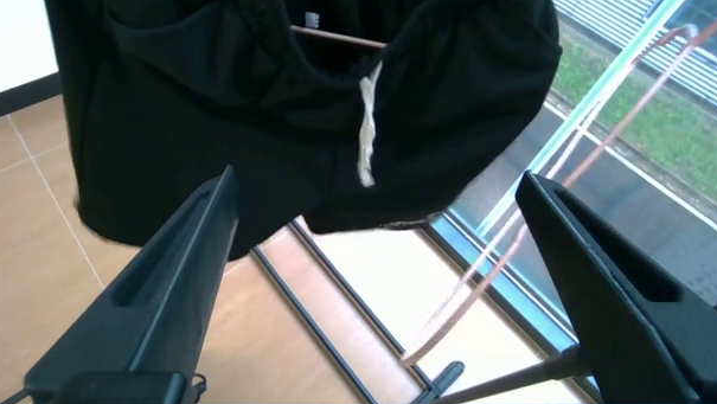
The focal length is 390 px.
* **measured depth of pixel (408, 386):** 108.7 cm
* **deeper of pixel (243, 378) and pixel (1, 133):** pixel (1, 133)
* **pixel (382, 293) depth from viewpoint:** 120.5 cm
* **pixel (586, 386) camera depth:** 112.3 cm
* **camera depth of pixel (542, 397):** 111.1 cm
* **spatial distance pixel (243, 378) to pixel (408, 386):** 46.5 cm
